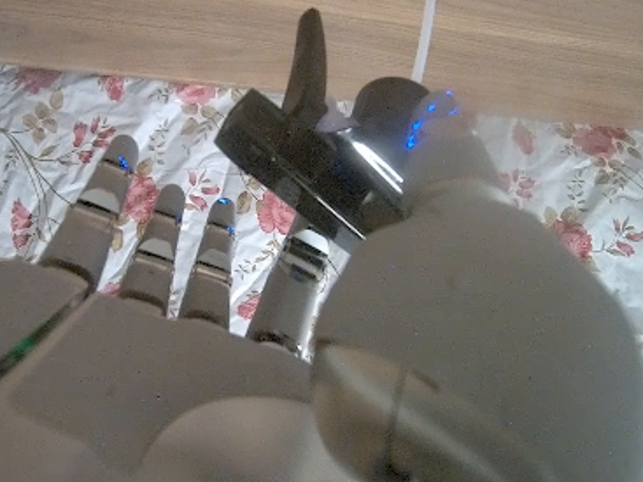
distance point column 605, row 204 to point column 501, row 148 (cm): 15.3
camera range gap point column 501, row 148 over point column 184, row 4 (cm): 26.7
farther one between point column 594, row 230 and point column 251, row 276: point column 594, row 230
point column 239, row 302 camera depth (cm): 48.9
far object point column 605, row 204 vs point column 563, row 85: point column 605, row 204
